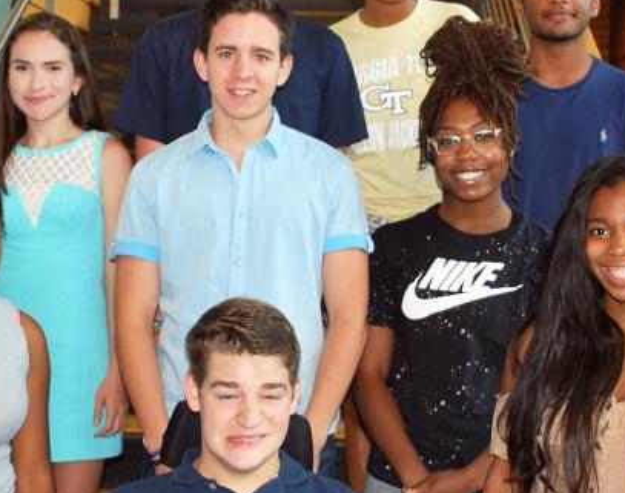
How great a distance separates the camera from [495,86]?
2.59 meters

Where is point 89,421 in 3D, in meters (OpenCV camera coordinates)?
(-0.52, 0.41, 2.70)

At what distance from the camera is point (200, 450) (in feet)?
6.67

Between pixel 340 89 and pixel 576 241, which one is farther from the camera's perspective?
pixel 340 89

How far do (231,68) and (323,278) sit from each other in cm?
48

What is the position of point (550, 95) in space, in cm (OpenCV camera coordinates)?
(61, -38, 304)

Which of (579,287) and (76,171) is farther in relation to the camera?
(76,171)

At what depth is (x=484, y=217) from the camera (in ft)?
8.23

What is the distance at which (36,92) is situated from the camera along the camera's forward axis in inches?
108

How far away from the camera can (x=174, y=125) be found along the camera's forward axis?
2.82m

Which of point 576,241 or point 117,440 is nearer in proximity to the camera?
point 576,241

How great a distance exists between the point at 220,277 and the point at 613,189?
0.78m

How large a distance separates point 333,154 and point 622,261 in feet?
2.14

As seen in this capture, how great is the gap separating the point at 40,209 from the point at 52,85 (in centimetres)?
31

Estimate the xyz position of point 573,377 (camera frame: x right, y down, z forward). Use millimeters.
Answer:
(468, 235, 2128)

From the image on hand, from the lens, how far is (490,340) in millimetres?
2458

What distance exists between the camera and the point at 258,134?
242cm

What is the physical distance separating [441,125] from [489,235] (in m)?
0.26

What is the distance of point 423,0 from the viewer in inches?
128

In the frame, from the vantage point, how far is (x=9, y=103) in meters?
2.84

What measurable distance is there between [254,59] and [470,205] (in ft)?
1.82
